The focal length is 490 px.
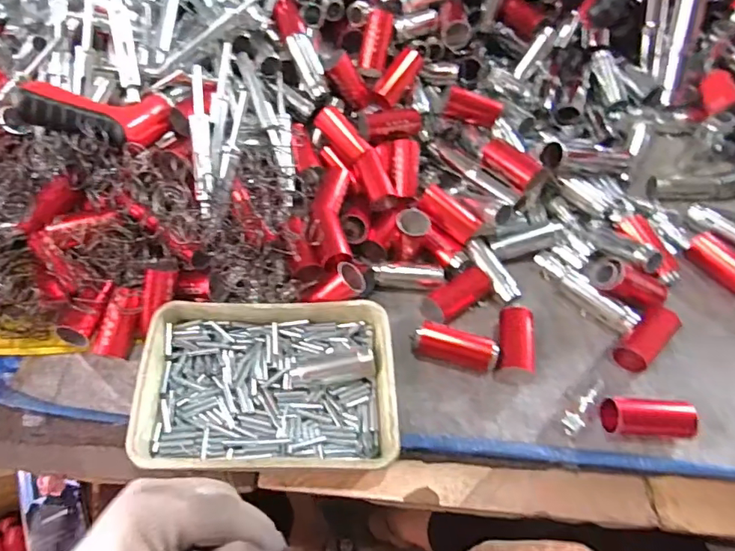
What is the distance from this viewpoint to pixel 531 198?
0.53 m

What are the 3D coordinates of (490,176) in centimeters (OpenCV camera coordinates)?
(12.1, -10.2, 51.7)

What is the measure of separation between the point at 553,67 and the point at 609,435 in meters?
0.43

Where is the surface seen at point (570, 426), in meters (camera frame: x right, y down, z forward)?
(0.160, 0.121, 0.425)

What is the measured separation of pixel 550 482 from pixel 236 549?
0.27 meters

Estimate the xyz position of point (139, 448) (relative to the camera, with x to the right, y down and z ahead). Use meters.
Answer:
(-0.170, 0.128, 0.352)

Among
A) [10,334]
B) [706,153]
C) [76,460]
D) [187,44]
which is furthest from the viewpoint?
[706,153]

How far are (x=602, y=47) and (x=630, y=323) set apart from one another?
1.156ft

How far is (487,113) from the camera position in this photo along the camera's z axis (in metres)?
0.54

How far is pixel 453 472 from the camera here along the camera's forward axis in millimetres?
406

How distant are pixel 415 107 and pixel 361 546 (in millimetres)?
722

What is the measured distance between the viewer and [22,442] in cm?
38.2

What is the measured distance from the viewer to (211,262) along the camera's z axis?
1.517 ft

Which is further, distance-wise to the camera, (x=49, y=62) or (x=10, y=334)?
(x=49, y=62)

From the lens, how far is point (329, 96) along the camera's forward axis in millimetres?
540

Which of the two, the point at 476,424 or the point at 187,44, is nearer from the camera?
the point at 476,424

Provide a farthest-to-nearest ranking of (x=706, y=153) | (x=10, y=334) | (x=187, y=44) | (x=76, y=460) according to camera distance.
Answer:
(x=706, y=153)
(x=187, y=44)
(x=10, y=334)
(x=76, y=460)

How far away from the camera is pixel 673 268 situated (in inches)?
20.03

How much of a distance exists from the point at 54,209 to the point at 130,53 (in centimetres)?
17.9

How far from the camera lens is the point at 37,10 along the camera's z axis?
500 mm

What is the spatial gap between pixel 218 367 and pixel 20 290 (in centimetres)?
18.2

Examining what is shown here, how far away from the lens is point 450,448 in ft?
1.33
